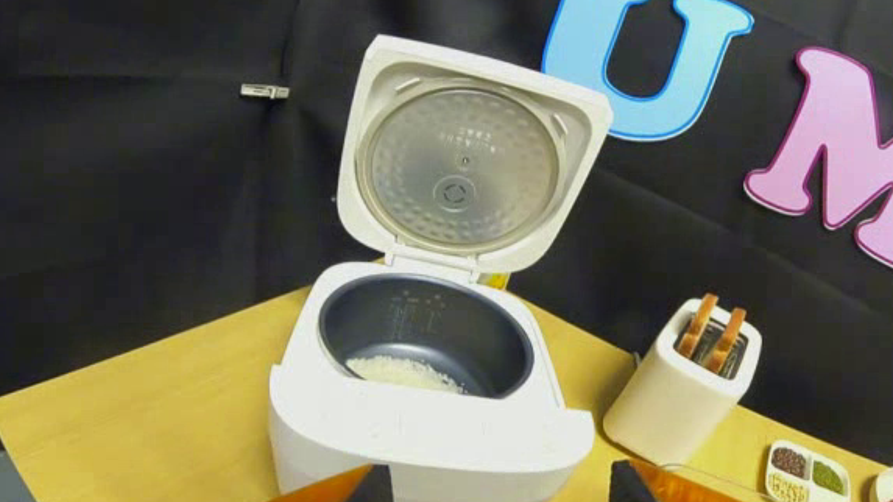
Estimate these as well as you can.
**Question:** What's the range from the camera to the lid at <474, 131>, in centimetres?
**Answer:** 45 cm

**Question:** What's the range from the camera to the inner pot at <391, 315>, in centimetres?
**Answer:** 54 cm

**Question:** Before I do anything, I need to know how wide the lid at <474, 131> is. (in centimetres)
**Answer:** 23 cm

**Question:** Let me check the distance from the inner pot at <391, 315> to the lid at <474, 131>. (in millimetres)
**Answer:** 244 mm

